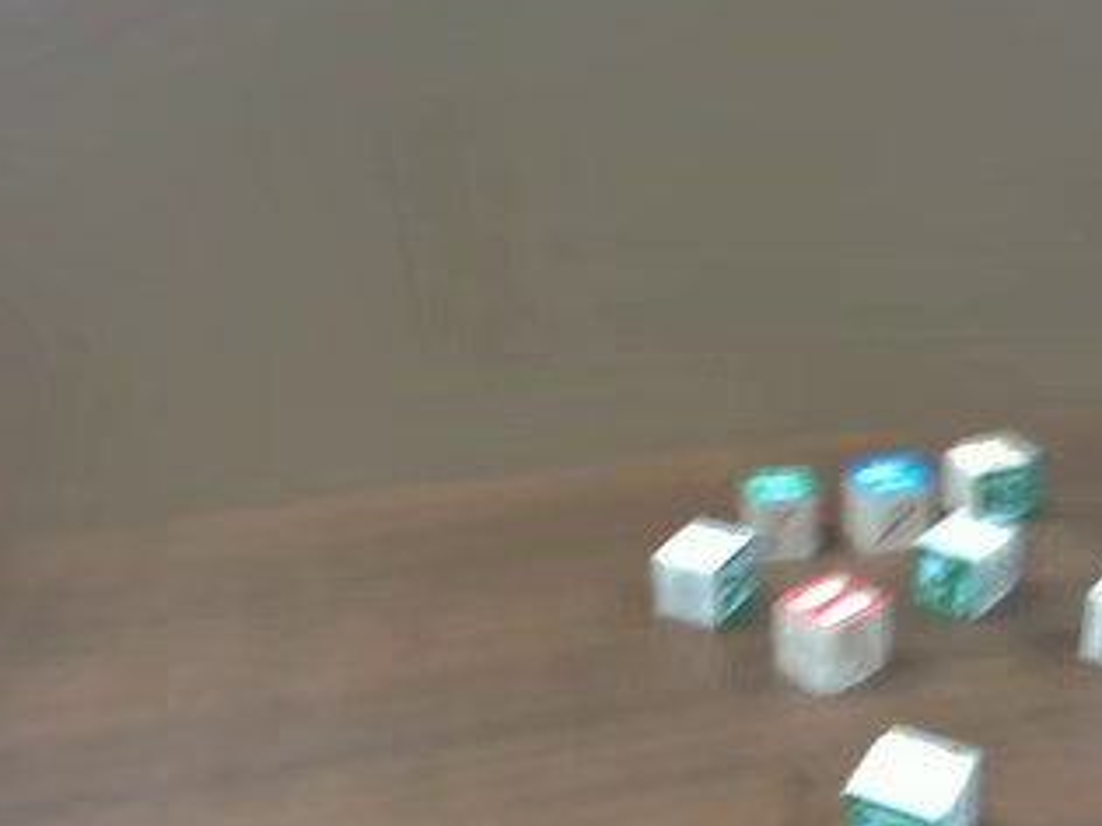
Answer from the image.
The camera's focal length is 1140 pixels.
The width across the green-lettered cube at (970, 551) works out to 4.2 cm.
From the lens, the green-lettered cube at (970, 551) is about 45.2 cm away.
